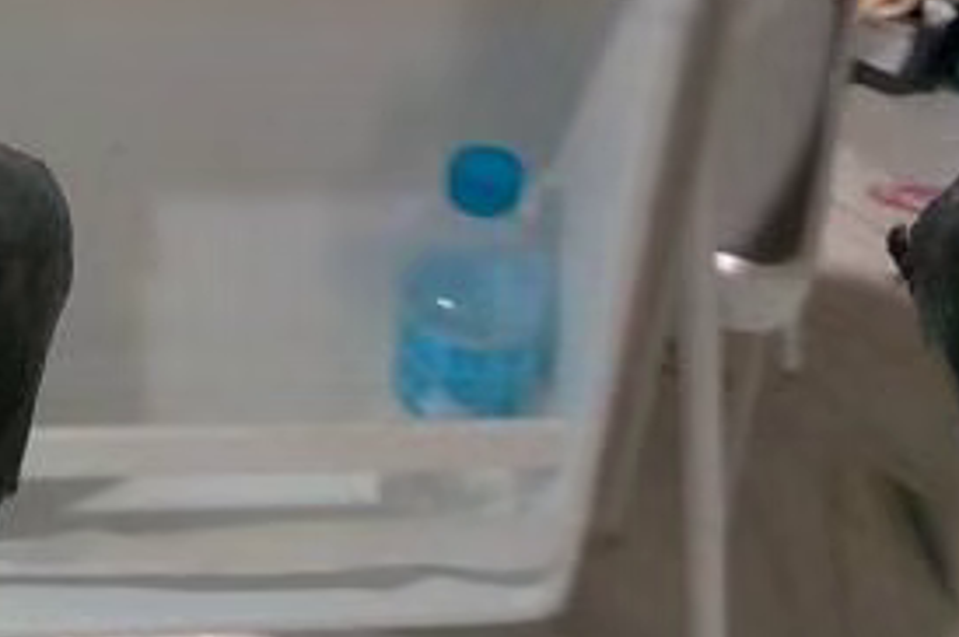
<question>the depth at the bottle? Use cm.</question>
<answer>55.8 cm</answer>
<question>I'm wondering whether the bottle is less wide than 10 cm.</question>
<answer>Yep</answer>
<question>If you measured straight from the bottle @ [477, 281] to the blue cap @ [488, 169] with a ruler, what would you get? Use cm.</question>
<answer>4.8 cm</answer>
